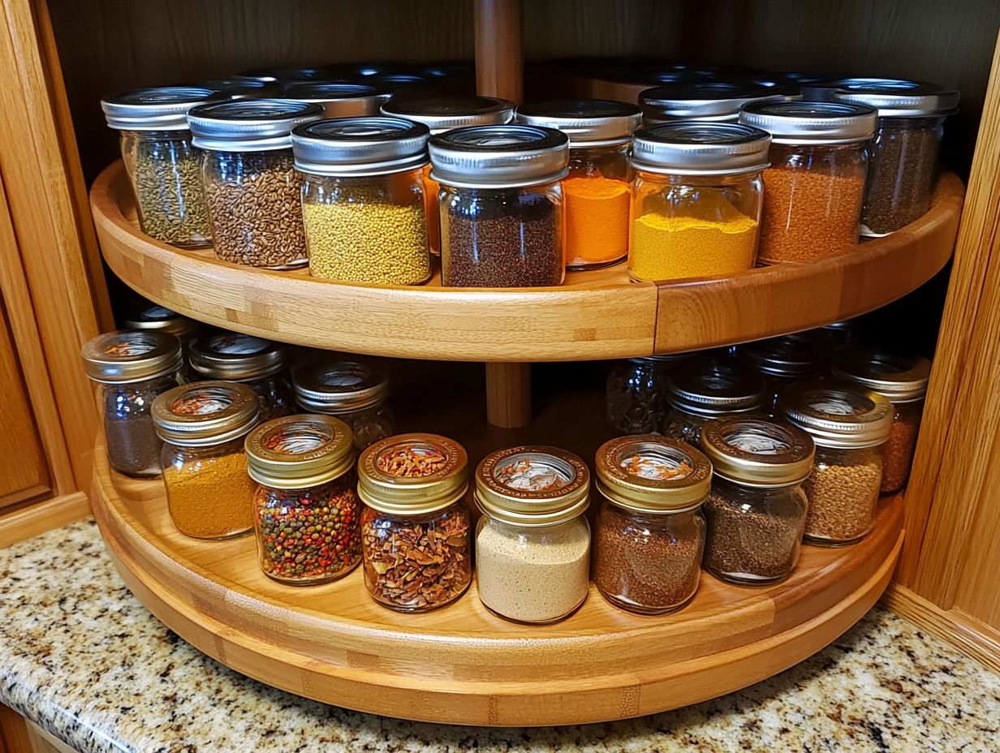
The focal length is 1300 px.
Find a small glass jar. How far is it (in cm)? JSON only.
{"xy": [414, 522], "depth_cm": 73.0}
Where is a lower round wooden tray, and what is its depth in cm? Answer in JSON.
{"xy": [476, 639], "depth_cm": 71.4}
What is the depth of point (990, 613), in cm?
79.0
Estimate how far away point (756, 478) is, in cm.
73.0
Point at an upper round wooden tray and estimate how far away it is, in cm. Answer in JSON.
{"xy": [522, 312], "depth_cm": 64.4}
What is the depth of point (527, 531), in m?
0.72
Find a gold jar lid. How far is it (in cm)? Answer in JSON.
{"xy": [653, 473], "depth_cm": 73.0}
